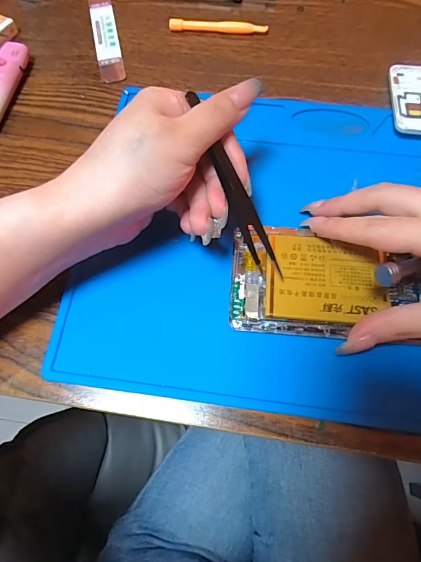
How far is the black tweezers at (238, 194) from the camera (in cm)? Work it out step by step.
Edge pixels: (187, 91), (280, 275)
Physical size parallel to the image plane ≈ 12.1 cm
Size in pixels = √((280 − 187)² + (275 − 91)²) = 206 px
Focal length ≈ 370 px
Distance from the camera = focal length × physical size ÷ size in pixels = 370 × 12.1 ÷ 206 = 21.7 cm
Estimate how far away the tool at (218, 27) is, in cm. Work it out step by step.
Edge pixels: (168, 24), (268, 29)
Physical size parallel to the image plane ≈ 8.7 cm
Size in pixels = √((268 − 168)² + (29 − 24)²) = 100 px
Distance from the camera = focal length × physical size ÷ size in pixels = 370 × 8.7 ÷ 100 = 32.2 cm
